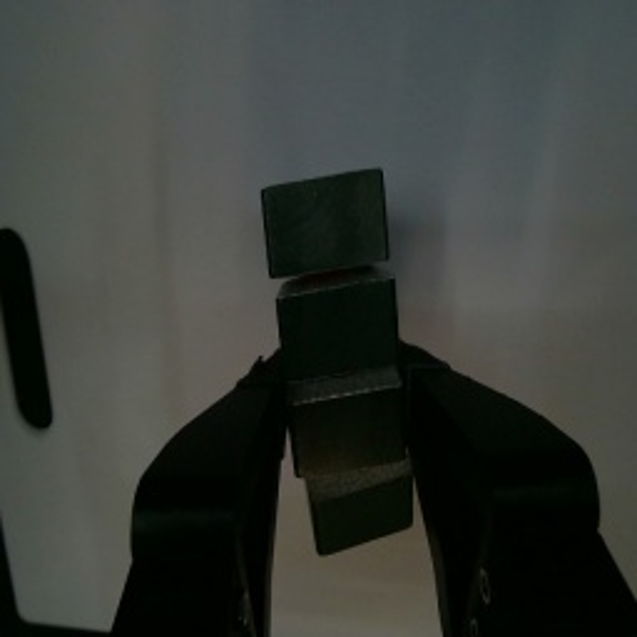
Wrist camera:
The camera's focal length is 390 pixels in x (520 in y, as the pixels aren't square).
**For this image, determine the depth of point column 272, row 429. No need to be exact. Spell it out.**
Ten centimetres

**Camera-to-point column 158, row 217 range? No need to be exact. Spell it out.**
Seventeen centimetres

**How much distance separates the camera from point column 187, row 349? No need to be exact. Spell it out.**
Eighteen centimetres

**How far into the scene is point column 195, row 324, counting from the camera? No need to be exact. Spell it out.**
Eighteen centimetres

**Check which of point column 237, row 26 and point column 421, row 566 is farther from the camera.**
Point column 421, row 566

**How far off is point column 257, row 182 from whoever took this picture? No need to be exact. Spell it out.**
Sixteen centimetres

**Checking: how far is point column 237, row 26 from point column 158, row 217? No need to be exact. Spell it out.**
Seven centimetres

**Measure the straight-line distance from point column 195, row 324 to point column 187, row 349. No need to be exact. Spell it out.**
One centimetre

